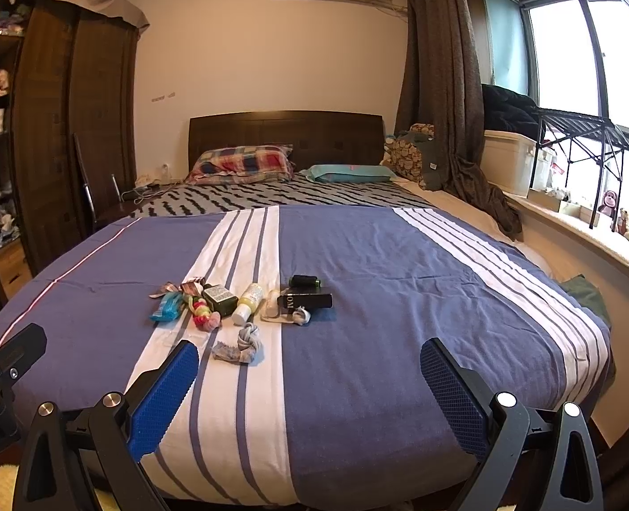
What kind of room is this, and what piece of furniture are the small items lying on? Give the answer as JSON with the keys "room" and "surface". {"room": "bedroom", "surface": "bed"}
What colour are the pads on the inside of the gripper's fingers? The pads are blue.
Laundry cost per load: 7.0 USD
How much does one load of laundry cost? 7.0 USD per load
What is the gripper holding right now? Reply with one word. Nothing
Say the depth of the sock seen at (241,346). (Unit: centimeters) Say it as you would aloud. thirty-two centimetres
